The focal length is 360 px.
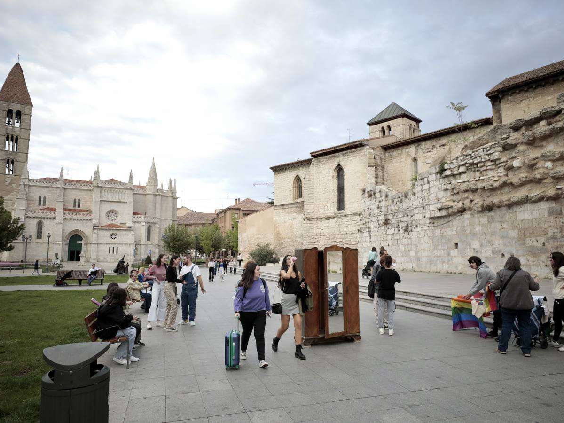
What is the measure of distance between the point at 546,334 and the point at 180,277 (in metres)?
7.69

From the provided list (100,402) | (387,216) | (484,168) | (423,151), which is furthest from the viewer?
(423,151)

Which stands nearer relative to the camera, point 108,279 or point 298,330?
point 298,330

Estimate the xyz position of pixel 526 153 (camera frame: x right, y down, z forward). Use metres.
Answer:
(9.13, -2.15, 13.26)

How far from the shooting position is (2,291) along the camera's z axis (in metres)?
15.7

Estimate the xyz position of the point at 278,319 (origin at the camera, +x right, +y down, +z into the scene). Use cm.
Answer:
(-8, 293, 967)

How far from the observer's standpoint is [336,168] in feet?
102

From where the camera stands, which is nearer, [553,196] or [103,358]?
[103,358]

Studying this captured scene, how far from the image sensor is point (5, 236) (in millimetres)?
38786

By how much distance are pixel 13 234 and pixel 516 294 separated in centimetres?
4881

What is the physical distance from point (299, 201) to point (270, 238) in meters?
5.77

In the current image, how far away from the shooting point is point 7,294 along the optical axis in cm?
1462

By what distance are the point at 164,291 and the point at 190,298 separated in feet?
2.13

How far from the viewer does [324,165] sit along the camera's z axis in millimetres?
32012

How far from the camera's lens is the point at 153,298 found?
29.6 feet

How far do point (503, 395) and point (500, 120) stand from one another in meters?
19.5

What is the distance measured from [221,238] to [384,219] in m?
37.9

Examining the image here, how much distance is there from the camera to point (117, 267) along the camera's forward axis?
30.3m

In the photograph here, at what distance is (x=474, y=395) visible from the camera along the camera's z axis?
423cm

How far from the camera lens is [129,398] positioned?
4303 mm

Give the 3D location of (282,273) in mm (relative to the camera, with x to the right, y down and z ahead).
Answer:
(13, 1086, 6203)

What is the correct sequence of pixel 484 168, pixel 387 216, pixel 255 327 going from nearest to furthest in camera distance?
pixel 255 327 < pixel 484 168 < pixel 387 216

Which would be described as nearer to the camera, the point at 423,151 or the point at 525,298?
the point at 525,298
